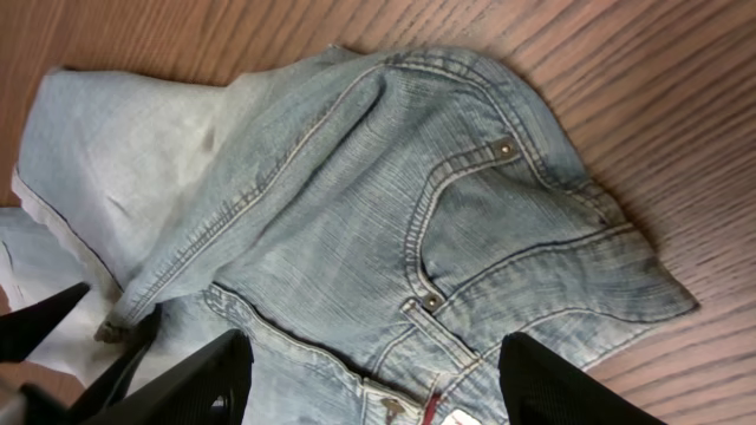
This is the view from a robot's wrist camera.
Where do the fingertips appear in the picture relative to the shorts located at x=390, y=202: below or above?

below

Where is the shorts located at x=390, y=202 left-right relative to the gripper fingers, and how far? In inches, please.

0.3 in right

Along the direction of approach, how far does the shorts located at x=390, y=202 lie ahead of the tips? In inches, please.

~4.4 in

